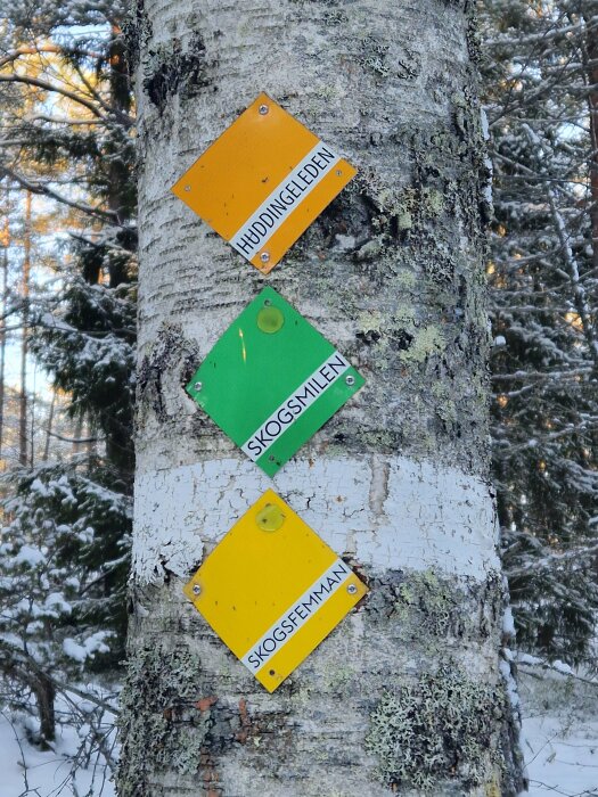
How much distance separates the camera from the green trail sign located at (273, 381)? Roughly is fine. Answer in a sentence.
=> The green trail sign located at (273, 381) appears at a camera distance of 110 cm.
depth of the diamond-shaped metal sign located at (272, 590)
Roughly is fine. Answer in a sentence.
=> The picture puts the diamond-shaped metal sign located at (272, 590) at a depth of 107 cm.
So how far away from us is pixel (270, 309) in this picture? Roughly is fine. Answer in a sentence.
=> From the lens, pixel (270, 309) is about 109 cm away.
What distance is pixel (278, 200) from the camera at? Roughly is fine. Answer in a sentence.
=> The distance from the camera to pixel (278, 200) is 111 cm.
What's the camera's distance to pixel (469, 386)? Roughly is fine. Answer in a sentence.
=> The estimated depth of pixel (469, 386) from the camera is 113 cm.
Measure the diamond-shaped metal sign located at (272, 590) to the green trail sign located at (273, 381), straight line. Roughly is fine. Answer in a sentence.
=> In the real scene, the diamond-shaped metal sign located at (272, 590) and the green trail sign located at (273, 381) are separated by 16 cm, point to point.
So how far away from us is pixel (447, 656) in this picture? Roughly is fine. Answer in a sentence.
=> The distance from the camera to pixel (447, 656) comes out to 105 cm.
